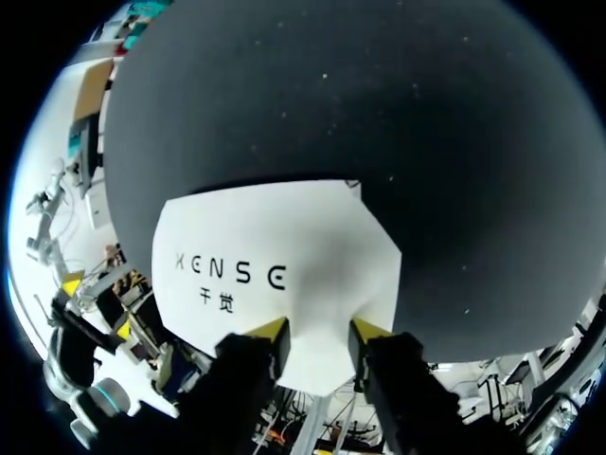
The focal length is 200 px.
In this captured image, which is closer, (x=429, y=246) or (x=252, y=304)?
(x=252, y=304)

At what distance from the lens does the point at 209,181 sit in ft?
0.614

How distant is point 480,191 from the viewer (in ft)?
0.369

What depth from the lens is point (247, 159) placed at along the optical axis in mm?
164

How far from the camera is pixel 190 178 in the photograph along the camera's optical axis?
19.5 cm

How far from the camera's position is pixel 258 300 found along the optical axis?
12.1cm

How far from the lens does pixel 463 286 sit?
14.6 centimetres

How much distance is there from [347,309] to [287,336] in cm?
3.7

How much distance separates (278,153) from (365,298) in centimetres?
13.1

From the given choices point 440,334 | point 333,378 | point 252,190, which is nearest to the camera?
point 333,378

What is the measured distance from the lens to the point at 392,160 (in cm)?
12.9

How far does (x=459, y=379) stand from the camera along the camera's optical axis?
46.09 inches

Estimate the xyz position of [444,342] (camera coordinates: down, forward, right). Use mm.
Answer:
(117, 177, 151)

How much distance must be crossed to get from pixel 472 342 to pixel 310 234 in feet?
0.788

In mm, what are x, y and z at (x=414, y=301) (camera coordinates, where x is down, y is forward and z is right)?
(56, 169, 94)

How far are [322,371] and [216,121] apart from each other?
0.237 metres

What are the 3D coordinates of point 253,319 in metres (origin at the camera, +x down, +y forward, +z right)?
(0.051, 0.122, -0.042)

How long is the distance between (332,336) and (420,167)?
0.430 feet

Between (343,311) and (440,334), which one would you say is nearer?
(343,311)

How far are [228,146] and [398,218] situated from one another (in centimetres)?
16.9

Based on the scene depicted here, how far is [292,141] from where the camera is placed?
0.146 meters

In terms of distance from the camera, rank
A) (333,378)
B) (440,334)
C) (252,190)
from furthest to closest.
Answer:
1. (440,334)
2. (252,190)
3. (333,378)

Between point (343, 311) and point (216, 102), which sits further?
point (216, 102)
